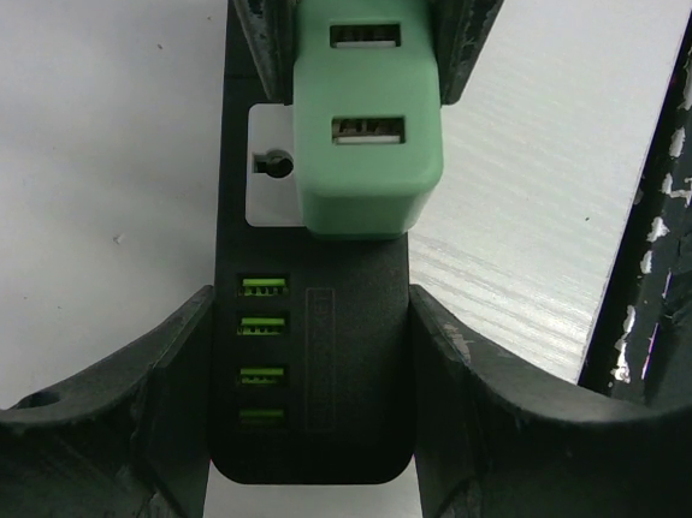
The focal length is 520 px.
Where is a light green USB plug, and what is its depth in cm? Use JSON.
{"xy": [367, 156], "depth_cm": 8.5}
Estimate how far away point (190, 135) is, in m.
0.176
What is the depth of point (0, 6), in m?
0.185
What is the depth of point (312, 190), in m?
0.086
